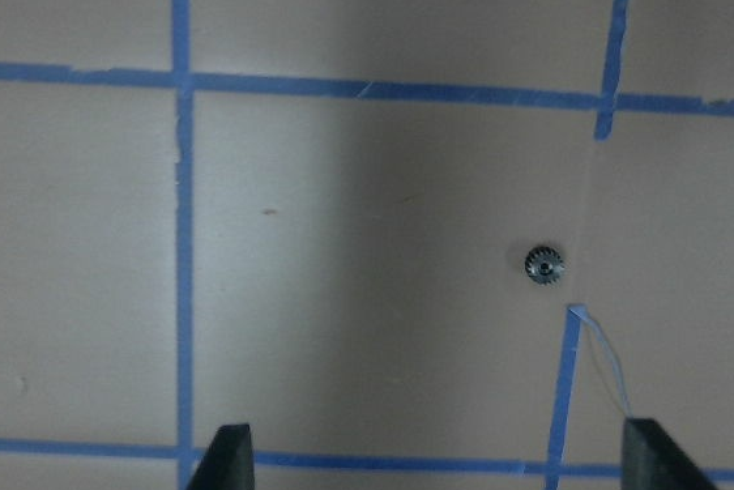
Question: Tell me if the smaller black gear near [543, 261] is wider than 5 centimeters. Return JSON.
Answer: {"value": false}

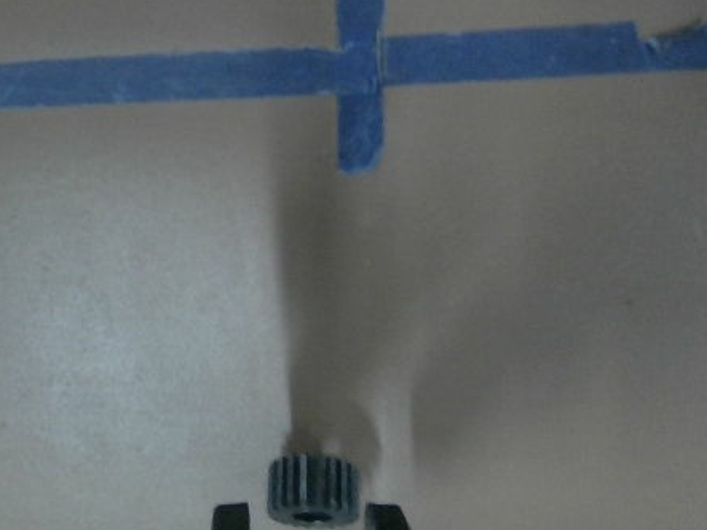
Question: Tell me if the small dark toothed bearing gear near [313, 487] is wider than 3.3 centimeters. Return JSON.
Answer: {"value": false}

